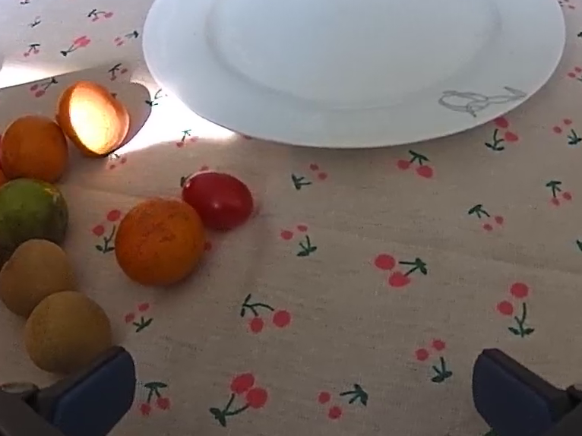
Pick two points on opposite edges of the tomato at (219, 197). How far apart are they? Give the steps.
Real span ≈ 2.5 cm
Edge pixels: (198, 172), (241, 224)
Span in pixels = √((241 − 198)² + (224 − 172)²) = 67 px
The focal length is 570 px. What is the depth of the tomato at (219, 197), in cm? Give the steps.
Depth = focal length × real span / span in pixels = 570 × 2.5 / 67 = 21.3 cm
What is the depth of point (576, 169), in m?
0.210
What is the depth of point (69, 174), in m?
0.232
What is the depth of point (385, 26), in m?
0.265
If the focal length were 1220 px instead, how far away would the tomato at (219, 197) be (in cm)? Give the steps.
Depth = focal length × real span / span in pixels = 1220 × 2.5 / 67 = 45.5 cm
